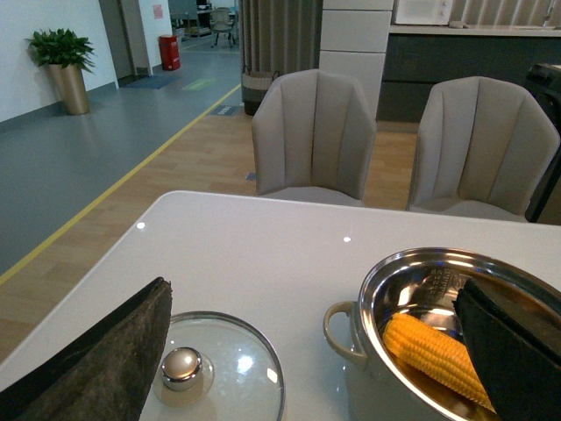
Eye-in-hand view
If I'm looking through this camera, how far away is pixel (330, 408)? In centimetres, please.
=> 41.7 cm.
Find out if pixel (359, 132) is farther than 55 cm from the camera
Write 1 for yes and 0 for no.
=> 1
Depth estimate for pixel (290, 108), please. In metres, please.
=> 1.378 m.
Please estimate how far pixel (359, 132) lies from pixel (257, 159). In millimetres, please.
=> 415 mm.
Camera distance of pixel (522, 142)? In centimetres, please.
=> 123.0 cm.
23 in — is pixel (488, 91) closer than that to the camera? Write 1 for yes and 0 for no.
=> 0
